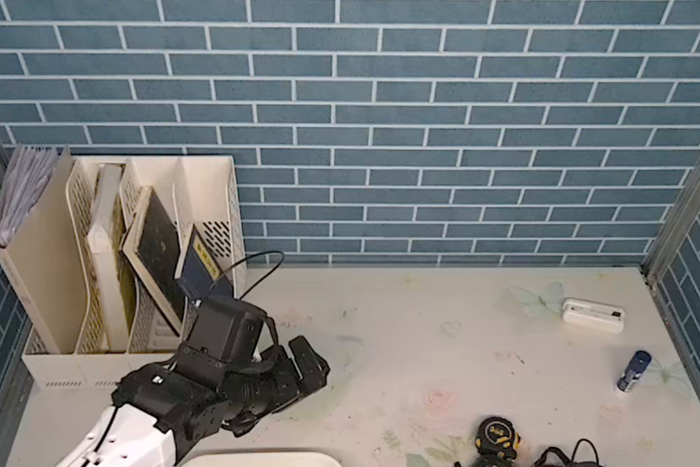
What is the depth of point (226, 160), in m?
1.021
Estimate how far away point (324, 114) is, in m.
1.023
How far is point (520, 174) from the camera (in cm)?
111.0
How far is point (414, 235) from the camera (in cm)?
121.0
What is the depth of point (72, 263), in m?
0.967
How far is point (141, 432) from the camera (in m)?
0.527
